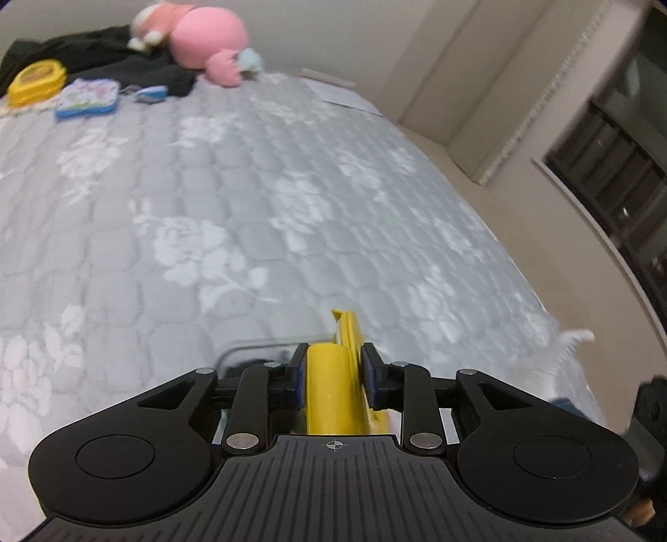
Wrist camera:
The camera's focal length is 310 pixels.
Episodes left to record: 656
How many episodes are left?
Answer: 656 episodes
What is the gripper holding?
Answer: It appears to be holding a bright yellow object between its jaws.
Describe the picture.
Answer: A black gripper with a yellow object between its jaws is above a grey quilted, floral-patterned bed, with a pink plush toy, dark cloth and a few small items at the far end.
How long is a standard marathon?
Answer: A standard marathon is about 42.2 kilometres long.
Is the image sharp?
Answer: The gripper is fairly sharp, while the background is slightly soft in the even indoor light.
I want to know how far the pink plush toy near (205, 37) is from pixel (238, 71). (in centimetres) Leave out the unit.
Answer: 16.0
